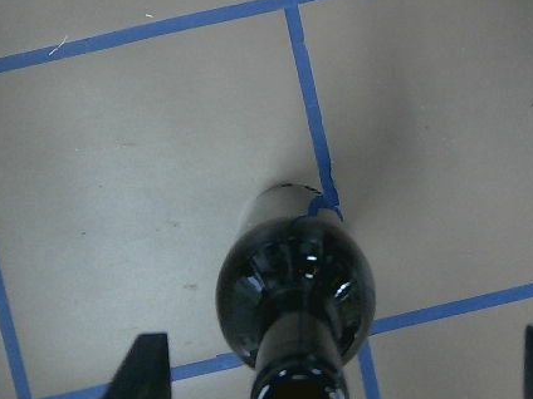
<question>By how much, and which way, is the bottle off to the side of the gripper? [millimeters]</question>
<answer>14 to the left</answer>
<question>How far must I push the gripper forward so the fingertips line up with the bottle? [millimeters]</question>
<answer>76</answer>
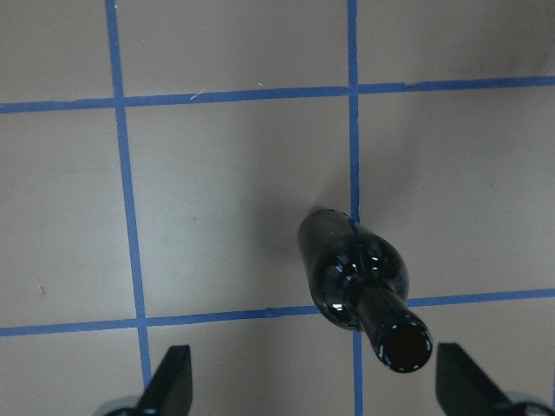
<question>By how much, and which way, is the bottle off to the side of the gripper? [millimeters]</question>
<answer>40 to the right</answer>
<question>How far must I push the gripper forward so the fingertips line up with the bottle? [millimeters]</question>
<answer>111</answer>
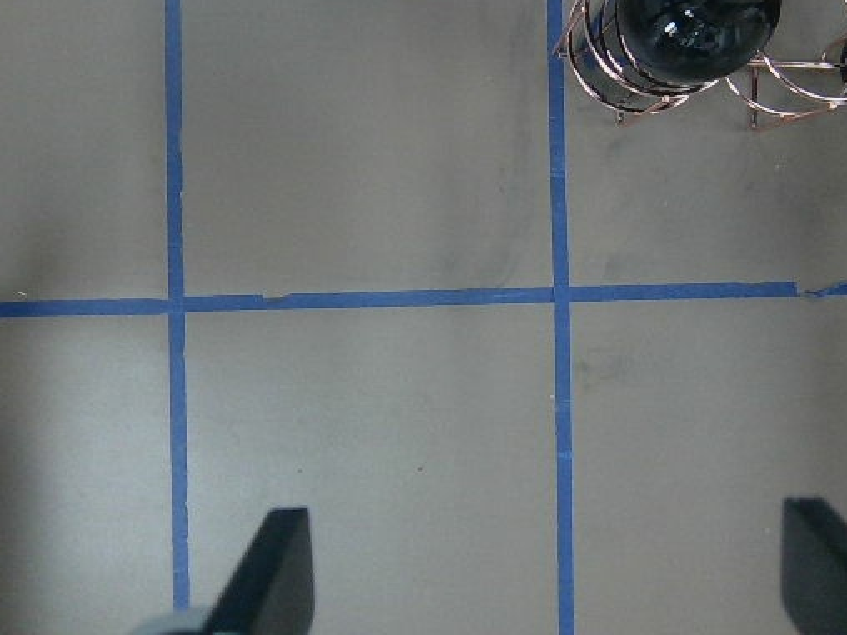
<question>By how much, and which way, is the bottle located at (689, 10) off to the side of the gripper? [millimeters]</question>
<answer>72 to the right</answer>
<question>How far must I push the gripper forward so the fingertips line up with the bottle located at (689, 10)? [millimeters]</question>
<answer>169</answer>
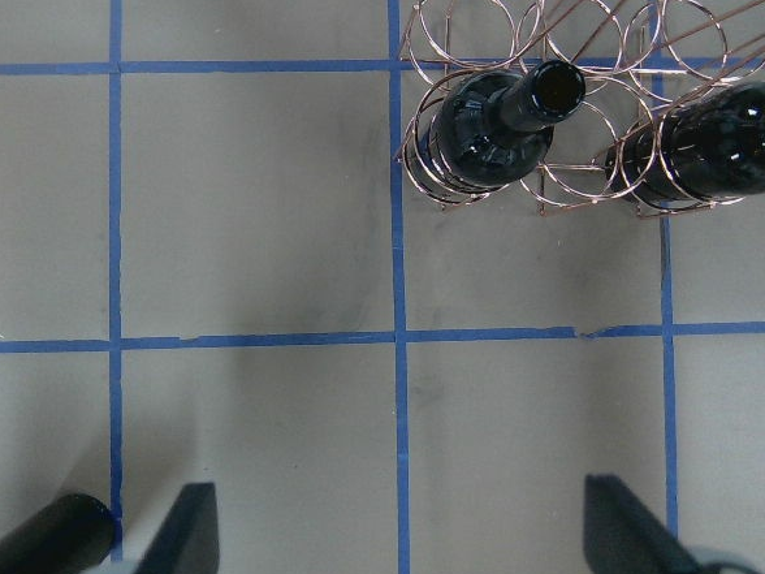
<question>By how much, and which way, is the bottle located at (488, 136) off to the side of the gripper? [millimeters]</question>
<answer>66 to the right</answer>
<question>How far must I push the gripper forward so the fingertips line up with the bottle located at (488, 136)? [millimeters]</question>
<answer>197</answer>
